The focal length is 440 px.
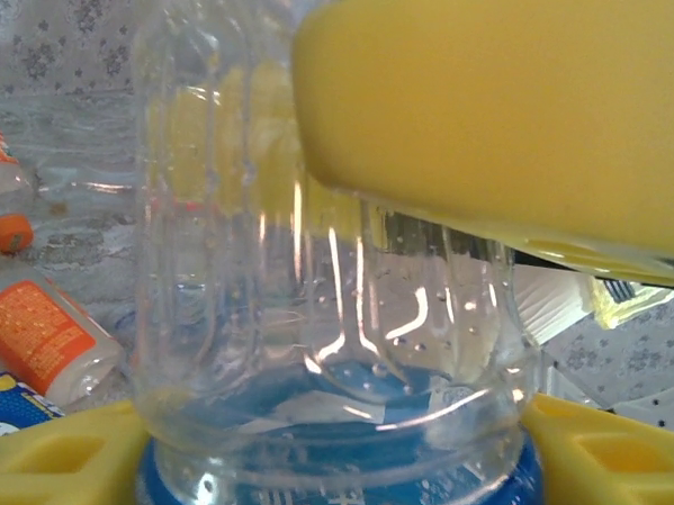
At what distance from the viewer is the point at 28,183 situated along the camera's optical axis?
0.400 metres

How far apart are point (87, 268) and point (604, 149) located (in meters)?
0.460

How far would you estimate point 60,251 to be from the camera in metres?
0.413

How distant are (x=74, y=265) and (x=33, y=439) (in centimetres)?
39.5

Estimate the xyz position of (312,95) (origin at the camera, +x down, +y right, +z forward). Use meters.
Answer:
(-0.015, -0.002, 0.040)

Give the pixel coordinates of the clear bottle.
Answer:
[230,259]

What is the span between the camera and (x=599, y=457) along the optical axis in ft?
0.216

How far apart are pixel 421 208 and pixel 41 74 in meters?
0.686

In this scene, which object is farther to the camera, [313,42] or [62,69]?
[62,69]

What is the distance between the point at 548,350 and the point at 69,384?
70.8cm

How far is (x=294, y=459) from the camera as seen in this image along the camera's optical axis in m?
0.062

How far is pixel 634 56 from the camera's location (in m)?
0.034

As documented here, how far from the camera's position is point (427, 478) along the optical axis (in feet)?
0.208

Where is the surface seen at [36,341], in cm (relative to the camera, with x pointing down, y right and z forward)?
(5.9, -20.1, 29.2)

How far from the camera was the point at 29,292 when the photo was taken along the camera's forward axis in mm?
309

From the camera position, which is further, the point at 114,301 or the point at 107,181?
the point at 107,181

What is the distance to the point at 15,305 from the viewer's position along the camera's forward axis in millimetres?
300

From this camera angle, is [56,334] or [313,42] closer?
[313,42]
